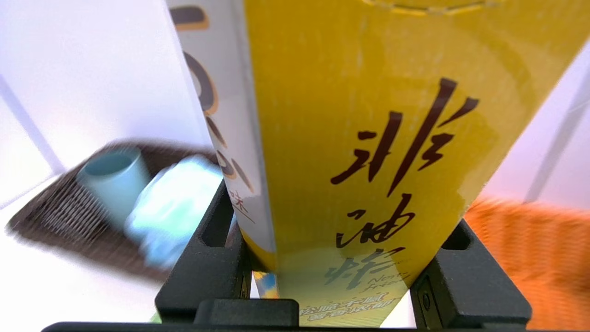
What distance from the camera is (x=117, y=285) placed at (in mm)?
396

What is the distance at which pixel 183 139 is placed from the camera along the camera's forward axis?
17.62 inches

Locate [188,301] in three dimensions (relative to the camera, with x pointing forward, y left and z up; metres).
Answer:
(0.071, 0.026, -0.031)

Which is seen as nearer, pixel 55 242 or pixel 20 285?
pixel 55 242

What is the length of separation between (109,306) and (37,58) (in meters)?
0.374

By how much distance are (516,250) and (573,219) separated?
0.199ft

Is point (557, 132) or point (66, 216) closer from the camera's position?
point (557, 132)

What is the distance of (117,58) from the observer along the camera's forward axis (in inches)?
15.65

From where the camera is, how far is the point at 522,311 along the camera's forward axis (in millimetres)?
70

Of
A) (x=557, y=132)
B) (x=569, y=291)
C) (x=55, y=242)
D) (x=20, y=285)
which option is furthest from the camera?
(x=20, y=285)

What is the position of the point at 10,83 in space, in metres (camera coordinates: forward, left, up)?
(0.489, 0.470, 0.142)

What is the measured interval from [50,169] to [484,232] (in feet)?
2.478

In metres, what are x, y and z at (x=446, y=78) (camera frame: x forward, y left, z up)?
(0.045, -0.023, 0.014)

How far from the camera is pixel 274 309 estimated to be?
0.222 ft

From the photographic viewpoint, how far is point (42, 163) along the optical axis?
58.0cm

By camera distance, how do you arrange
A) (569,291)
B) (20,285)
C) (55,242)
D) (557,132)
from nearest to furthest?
1. (557,132)
2. (569,291)
3. (55,242)
4. (20,285)

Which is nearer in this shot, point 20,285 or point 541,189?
point 541,189

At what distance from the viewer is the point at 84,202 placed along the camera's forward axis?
1.464 ft

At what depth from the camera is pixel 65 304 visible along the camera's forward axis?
0.379m

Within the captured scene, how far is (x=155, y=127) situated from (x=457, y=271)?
458mm

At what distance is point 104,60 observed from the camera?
40.7 centimetres

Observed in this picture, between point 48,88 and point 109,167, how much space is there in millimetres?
194

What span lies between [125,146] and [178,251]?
0.794 feet
